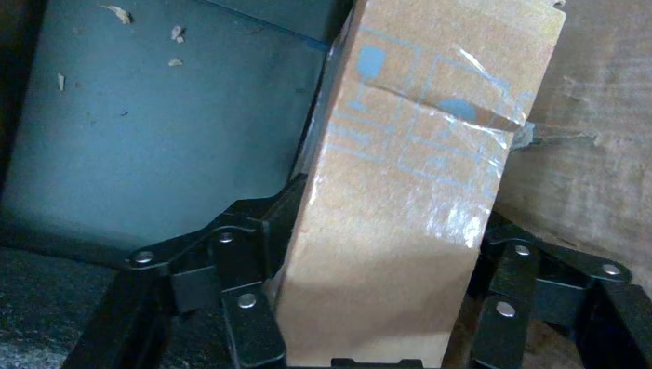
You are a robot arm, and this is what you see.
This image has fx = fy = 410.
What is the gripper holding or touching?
A brown cardboard box
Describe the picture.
A black two-fingered gripper is around a brown cardboard box with blue printing and shiny clear tape, with a dark grey-blue surface to the left and brown cardboard to the right.
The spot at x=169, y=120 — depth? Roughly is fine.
24cm
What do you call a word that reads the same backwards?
A palindrome
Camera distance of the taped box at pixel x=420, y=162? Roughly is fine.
11cm
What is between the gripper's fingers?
A brown cardboard box is between the two black gripper fingers.
